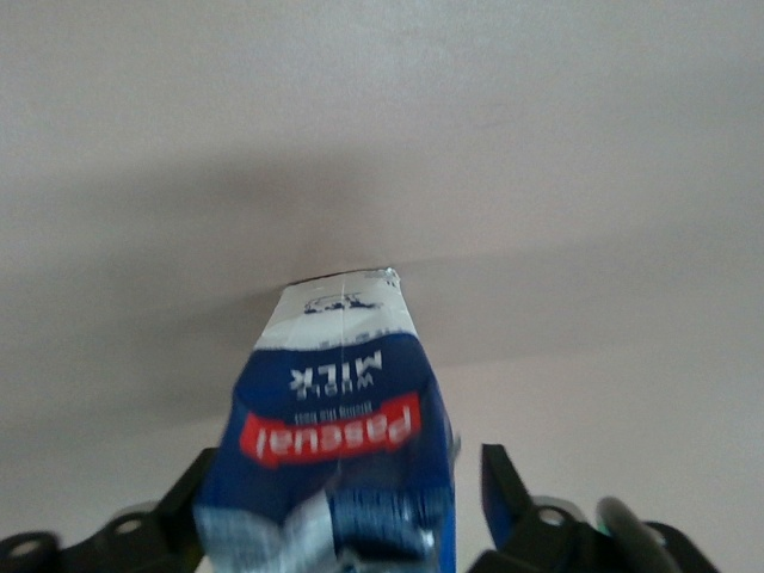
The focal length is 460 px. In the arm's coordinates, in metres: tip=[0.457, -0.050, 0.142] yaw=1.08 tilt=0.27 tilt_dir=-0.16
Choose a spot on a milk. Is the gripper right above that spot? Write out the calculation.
Milk: pixel (340, 430)
Where the gripper would land: (345, 301)
Gap right in the image ≈ -0.004 m
Gap up in the image ≈ 0.020 m, after correcting for the viewing angle (in raw pixels, the point is below the landing spot)
Image right, in the arm's axes = (cos(yaw), sin(yaw)) = (cos(1.08), sin(1.08)) = (0.471, 0.882)
Image up, in the arm's axes = (-sin(yaw), cos(yaw)) = (-0.882, 0.471)
Move = gap right * image right + gap up * image up = -0.004 * (0.471, 0.882) + 0.020 * (-0.882, 0.471) = (-0.020, 0.006) m
Target = tip + move = (0.457, -0.050) + (-0.020, 0.006) = (0.437, -0.044) m
Length of the move = sqrt((-0.020)^2 + 0.006^2) = 0.021 m
Lined up (within 0.02 m)? 0.021 >= 0.02, so no
